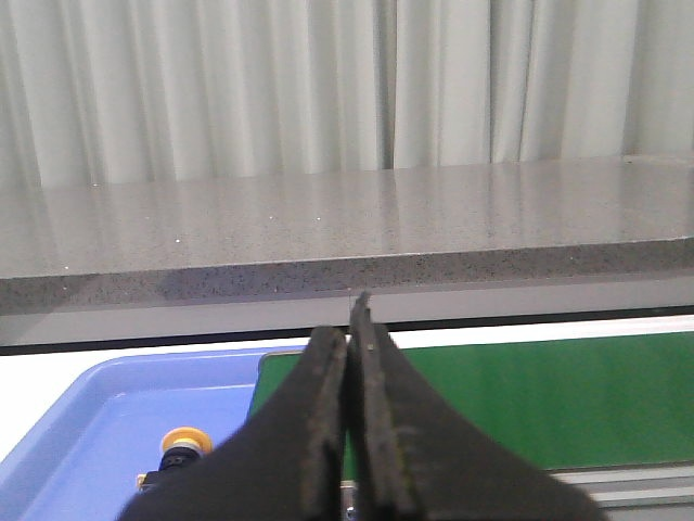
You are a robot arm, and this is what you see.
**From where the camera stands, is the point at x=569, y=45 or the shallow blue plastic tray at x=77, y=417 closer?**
The shallow blue plastic tray at x=77, y=417.

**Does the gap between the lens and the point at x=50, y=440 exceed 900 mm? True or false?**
False.

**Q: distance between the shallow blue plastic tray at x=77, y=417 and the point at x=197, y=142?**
Approximately 71.9 cm.

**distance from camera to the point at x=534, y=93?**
Approximately 104.2 cm.

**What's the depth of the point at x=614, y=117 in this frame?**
Approximately 106.5 cm.

